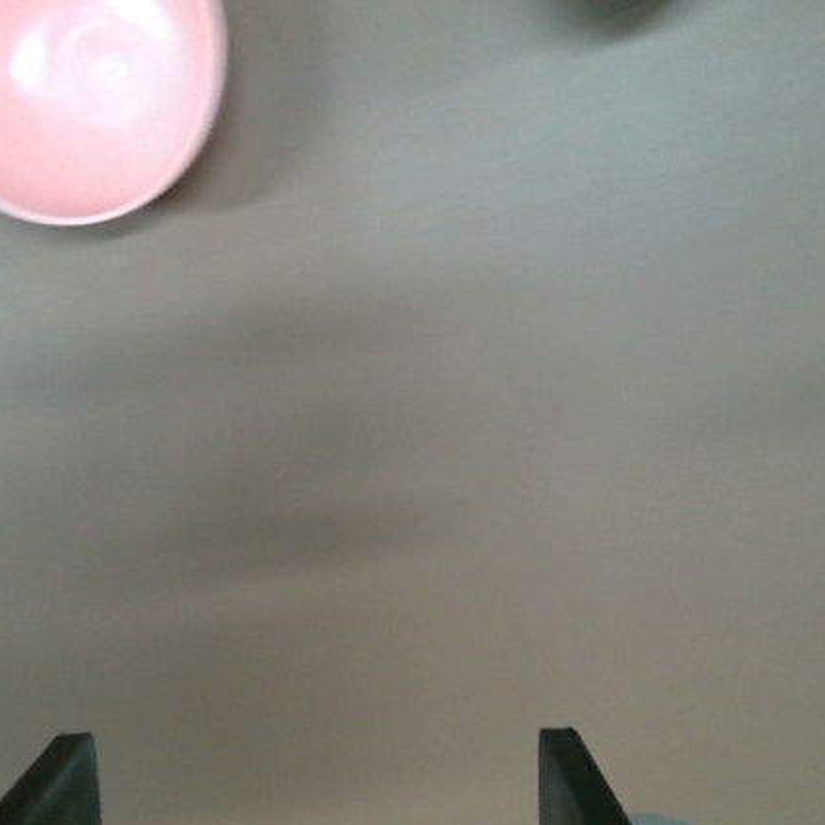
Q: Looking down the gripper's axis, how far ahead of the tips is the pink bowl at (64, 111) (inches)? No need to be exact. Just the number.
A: 8
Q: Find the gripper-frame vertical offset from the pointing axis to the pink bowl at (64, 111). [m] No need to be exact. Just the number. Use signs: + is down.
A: -0.20
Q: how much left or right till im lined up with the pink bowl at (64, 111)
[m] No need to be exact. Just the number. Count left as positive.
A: +0.13
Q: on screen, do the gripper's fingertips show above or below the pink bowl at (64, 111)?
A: below
